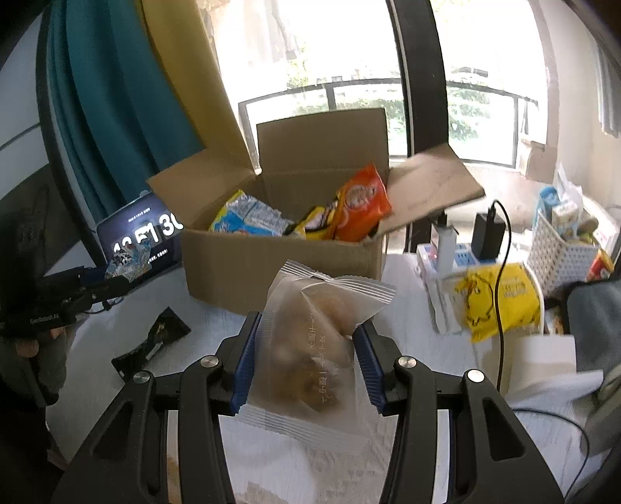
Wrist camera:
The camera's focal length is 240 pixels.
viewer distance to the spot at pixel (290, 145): 17 in
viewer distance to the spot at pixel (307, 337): 4 in
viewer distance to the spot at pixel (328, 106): 61 in
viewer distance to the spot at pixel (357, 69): 52 in
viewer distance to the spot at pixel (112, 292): 6 in
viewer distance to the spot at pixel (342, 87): 56 in
